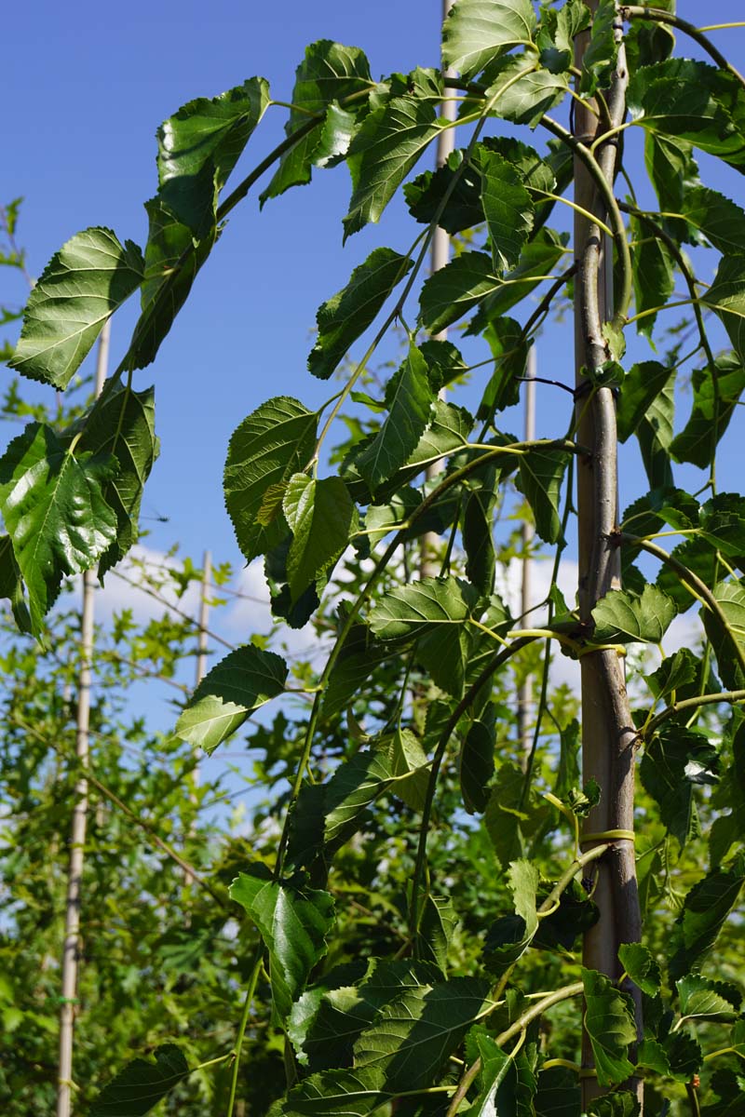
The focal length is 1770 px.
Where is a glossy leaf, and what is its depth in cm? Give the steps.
Position in the image: (132, 457)
Endpoints: (102, 575), (123, 385)
Span in the image = √((123 - 102)² + (575 - 385)²) = 191 px
Actual span ≈ 14.0 cm
Depth = focal length · actual span / span in the image = 1770 · 14.0 / 191 = 129.7 cm
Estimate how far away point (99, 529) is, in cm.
120.5
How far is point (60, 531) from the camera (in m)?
1.19
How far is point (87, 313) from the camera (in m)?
1.24
